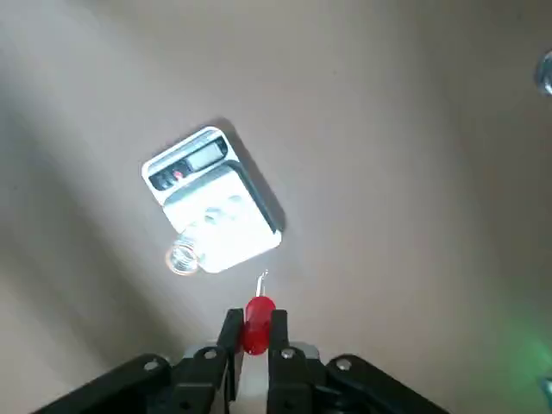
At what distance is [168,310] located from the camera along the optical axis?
610 millimetres

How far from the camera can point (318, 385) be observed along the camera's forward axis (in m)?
0.100

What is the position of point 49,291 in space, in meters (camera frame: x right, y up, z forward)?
(-0.434, -0.159, 0.631)

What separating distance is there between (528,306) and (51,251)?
0.810 metres

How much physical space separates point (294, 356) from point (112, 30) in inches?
20.36

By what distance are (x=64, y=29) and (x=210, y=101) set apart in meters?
0.228

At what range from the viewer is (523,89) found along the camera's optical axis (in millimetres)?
422

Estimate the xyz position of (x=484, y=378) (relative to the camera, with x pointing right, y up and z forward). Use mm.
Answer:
(360, -295, 576)

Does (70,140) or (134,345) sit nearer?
(70,140)

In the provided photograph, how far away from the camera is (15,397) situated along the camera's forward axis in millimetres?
745

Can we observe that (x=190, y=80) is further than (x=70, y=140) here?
No

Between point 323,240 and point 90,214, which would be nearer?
point 323,240

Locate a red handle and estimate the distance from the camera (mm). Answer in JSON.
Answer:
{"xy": [258, 339], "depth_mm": 143}

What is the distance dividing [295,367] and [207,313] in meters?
0.537

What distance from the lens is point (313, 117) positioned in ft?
1.530

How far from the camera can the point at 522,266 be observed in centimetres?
50.1

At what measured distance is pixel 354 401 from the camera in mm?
94

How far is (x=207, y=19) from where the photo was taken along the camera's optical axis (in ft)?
1.447
